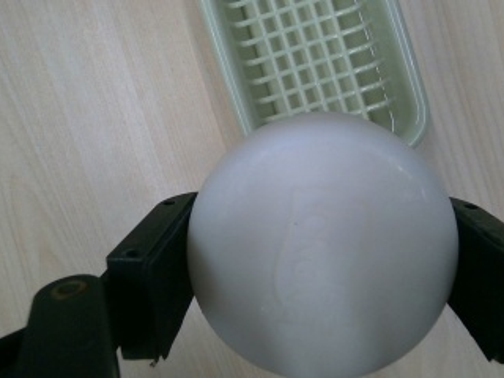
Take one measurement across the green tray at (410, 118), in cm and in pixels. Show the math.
Real size ≈ 8.7 cm
Opposite edges: (222, 72), (418, 72)
Size in pixels = 418 - 222 = 196 px
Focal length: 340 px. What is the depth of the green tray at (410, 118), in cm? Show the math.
Depth = focal length · real size / size in pixels = 340 · 8.7 / 196 = 15.1 cm
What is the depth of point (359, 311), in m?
0.072
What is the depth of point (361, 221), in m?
0.070
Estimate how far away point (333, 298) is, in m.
0.072
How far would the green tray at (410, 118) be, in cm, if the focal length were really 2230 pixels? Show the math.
Depth = focal length · real size / size in pixels = 2230 · 8.7 / 196 = 99.0 cm
